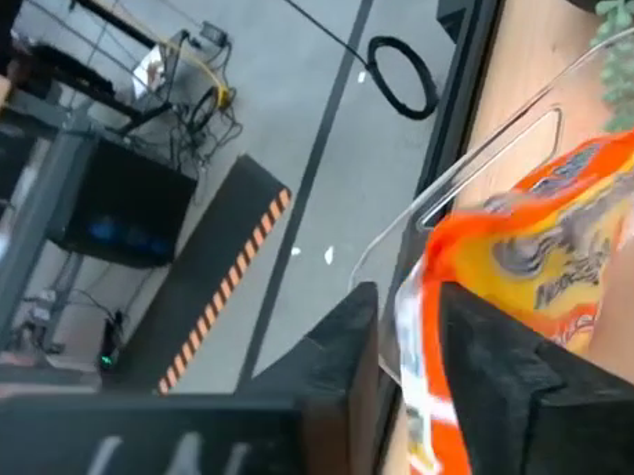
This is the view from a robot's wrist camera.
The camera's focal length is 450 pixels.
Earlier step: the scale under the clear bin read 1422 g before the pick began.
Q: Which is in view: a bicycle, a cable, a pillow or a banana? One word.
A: Cable
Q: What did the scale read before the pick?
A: The scale read 1422 g before the pick.
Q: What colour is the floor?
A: Grey
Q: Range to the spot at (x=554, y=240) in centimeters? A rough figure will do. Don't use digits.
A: thirteen centimetres
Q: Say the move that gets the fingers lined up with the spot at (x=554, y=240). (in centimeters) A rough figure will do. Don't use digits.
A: four centimetres to the right, then one centimetre up
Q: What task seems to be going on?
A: Gripping and moving a packet
